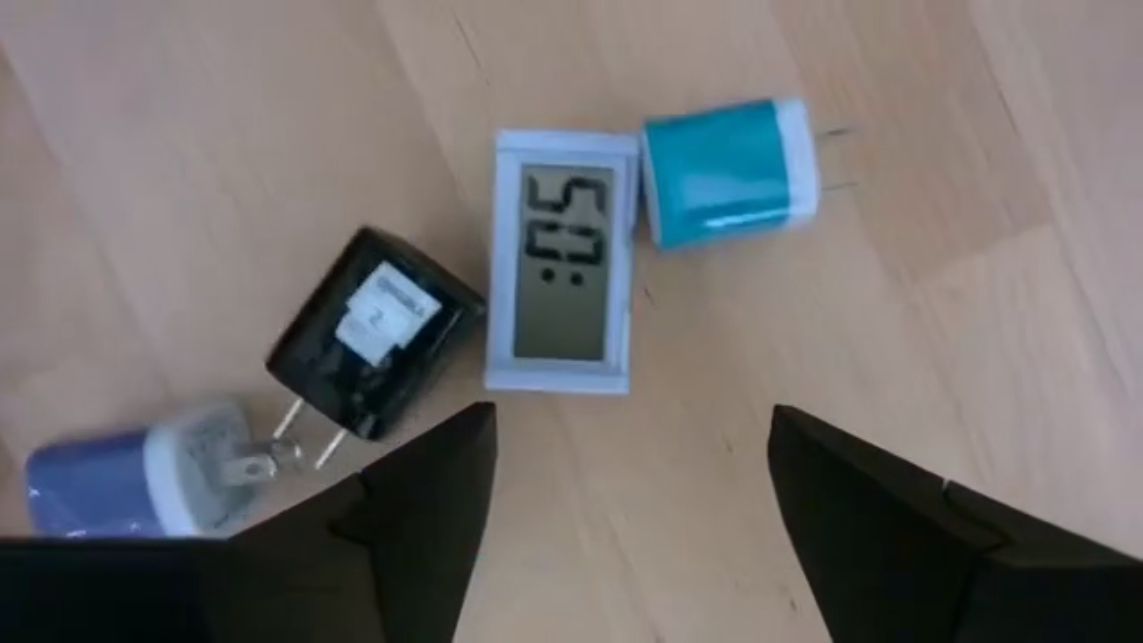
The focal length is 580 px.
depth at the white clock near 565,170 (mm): 146
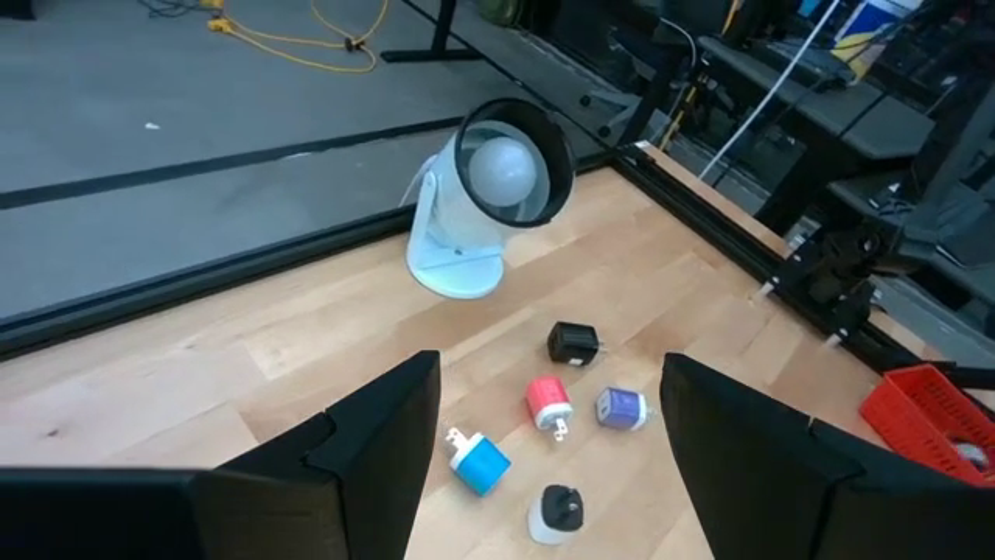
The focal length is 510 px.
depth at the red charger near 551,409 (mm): 421
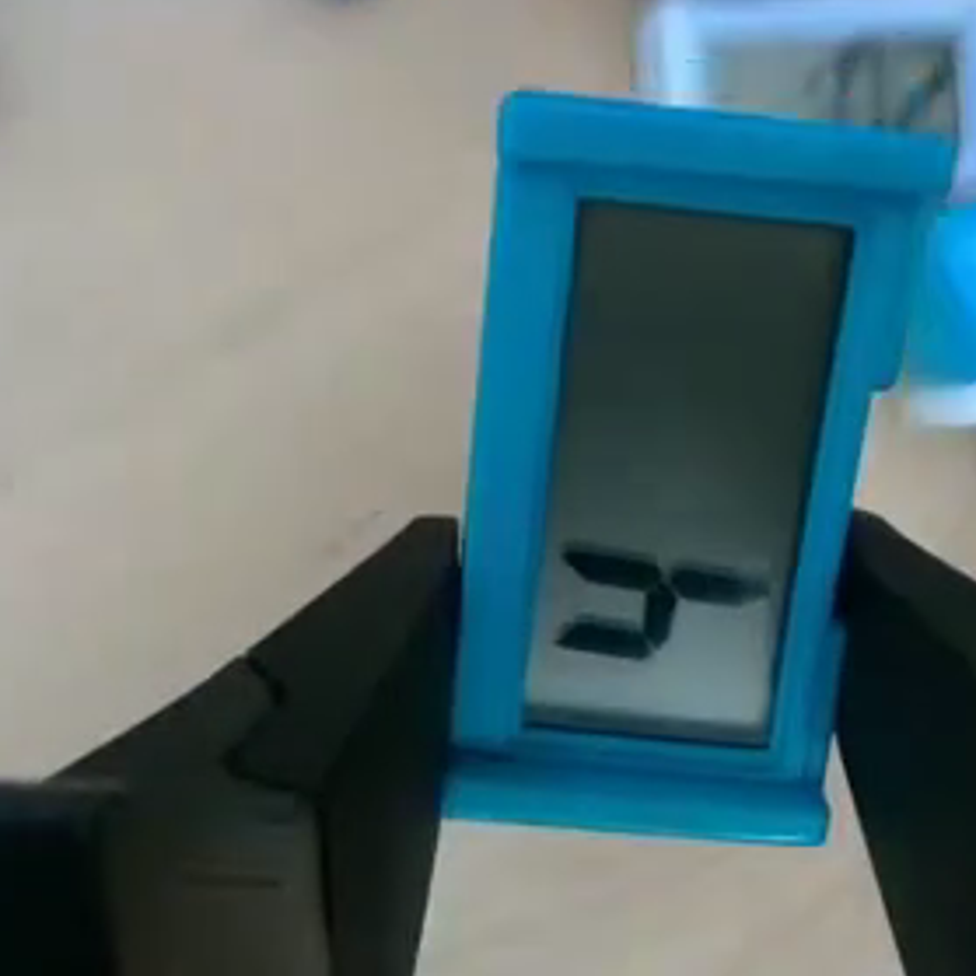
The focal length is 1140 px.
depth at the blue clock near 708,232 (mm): 83
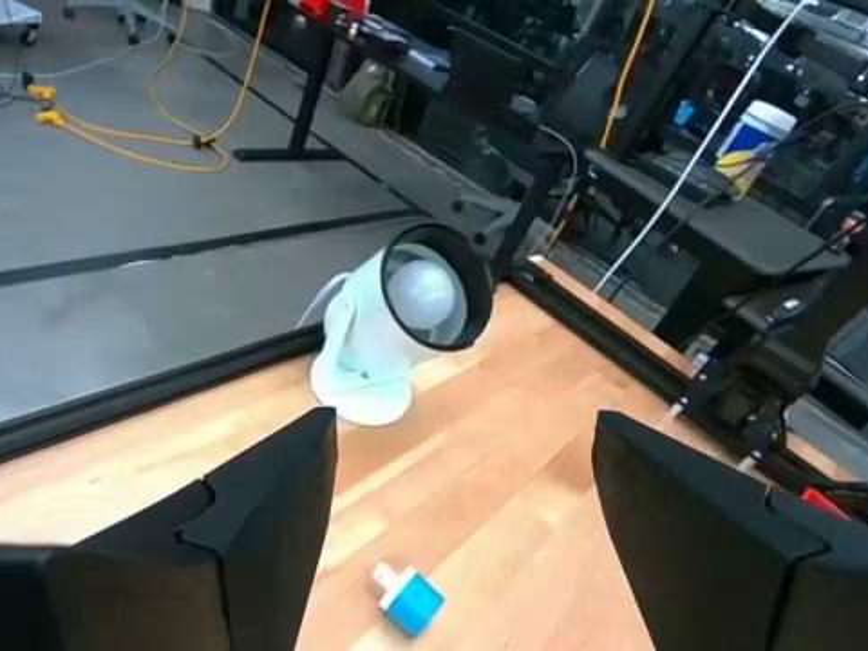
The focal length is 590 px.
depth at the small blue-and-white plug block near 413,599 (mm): 397
